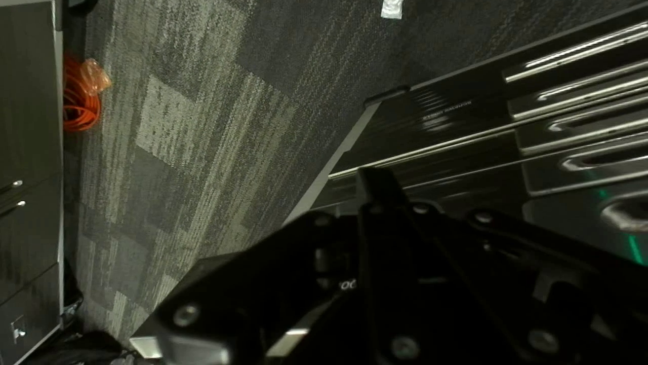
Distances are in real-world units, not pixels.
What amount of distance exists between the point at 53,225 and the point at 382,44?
5.219 feet

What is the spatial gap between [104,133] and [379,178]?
1.612 m

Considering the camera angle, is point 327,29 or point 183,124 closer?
point 327,29

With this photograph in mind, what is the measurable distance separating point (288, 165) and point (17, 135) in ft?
2.937

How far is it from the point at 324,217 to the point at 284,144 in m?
1.154

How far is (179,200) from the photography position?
60.48 inches

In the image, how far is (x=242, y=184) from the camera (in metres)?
1.398

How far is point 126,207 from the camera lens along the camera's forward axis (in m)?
1.653

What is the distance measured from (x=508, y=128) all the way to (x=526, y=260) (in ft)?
1.072

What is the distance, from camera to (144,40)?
1.224 metres

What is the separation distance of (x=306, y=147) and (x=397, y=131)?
0.693m

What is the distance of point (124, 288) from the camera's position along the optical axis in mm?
1970

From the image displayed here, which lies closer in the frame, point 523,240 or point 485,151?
point 523,240

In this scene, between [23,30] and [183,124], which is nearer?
[23,30]

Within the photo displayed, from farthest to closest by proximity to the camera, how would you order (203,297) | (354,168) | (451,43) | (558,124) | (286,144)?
(286,144)
(451,43)
(354,168)
(558,124)
(203,297)

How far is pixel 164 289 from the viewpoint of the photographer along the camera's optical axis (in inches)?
73.48

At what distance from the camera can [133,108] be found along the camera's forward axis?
137.3cm

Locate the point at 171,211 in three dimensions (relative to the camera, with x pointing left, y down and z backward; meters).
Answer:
(0.651, 0.117, -1.581)

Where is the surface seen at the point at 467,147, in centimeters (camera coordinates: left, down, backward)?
(-15.4, -3.9, -40.1)

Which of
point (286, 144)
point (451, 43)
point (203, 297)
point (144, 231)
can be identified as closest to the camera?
point (203, 297)

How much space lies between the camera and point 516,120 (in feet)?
1.290

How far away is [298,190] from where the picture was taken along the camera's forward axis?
1.333 m

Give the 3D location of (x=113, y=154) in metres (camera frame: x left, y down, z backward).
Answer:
(0.864, -0.121, -1.521)
